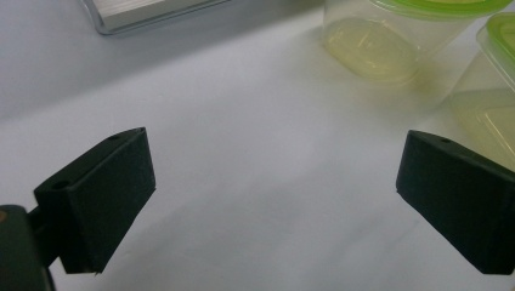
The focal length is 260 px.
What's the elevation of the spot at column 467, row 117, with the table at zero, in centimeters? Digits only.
0.0
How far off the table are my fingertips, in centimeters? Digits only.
3.1
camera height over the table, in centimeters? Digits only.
12.6
